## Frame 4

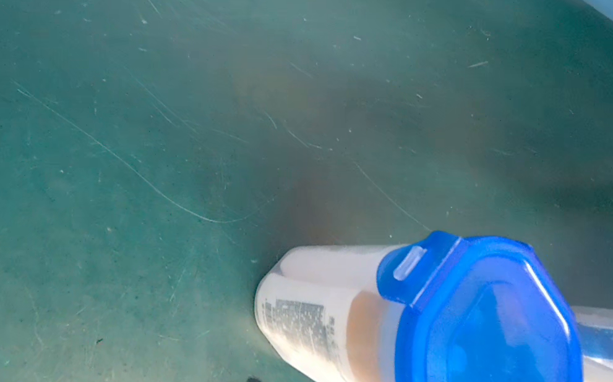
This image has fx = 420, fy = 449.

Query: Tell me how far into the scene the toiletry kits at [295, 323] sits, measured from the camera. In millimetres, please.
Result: 226mm
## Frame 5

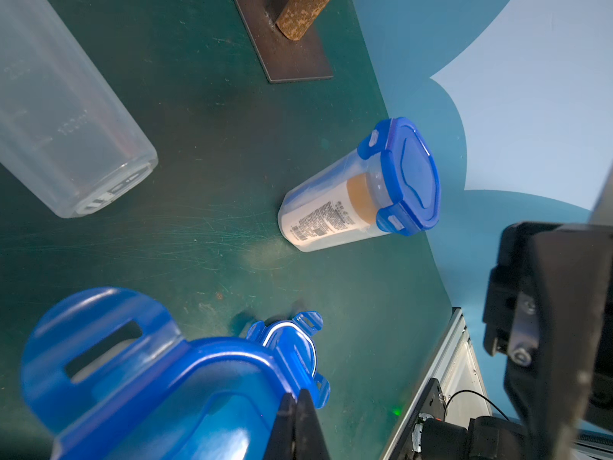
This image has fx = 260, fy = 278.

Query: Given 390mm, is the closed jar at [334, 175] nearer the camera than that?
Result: Yes
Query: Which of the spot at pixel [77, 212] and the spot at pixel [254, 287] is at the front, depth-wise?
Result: The spot at pixel [77, 212]
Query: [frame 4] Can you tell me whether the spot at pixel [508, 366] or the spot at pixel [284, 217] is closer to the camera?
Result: The spot at pixel [508, 366]
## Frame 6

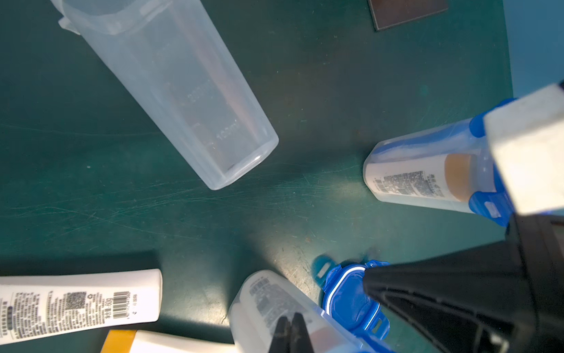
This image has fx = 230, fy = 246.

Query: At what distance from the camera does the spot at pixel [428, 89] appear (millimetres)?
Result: 318mm
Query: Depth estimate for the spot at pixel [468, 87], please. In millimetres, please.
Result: 351mm
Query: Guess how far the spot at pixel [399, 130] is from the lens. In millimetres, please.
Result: 300mm
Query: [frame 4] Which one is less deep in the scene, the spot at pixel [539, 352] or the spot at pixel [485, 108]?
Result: The spot at pixel [539, 352]
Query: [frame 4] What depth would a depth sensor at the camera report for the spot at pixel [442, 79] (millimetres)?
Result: 366mm
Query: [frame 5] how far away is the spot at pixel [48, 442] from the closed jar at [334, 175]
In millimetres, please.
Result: 251mm
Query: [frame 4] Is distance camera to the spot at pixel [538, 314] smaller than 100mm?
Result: No
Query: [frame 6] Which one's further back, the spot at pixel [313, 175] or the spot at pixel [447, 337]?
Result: The spot at pixel [313, 175]
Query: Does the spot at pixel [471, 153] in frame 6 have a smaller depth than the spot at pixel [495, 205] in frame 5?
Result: Yes
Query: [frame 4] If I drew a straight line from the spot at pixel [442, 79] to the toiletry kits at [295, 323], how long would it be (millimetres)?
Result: 239mm
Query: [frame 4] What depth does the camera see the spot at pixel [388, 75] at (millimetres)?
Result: 338mm
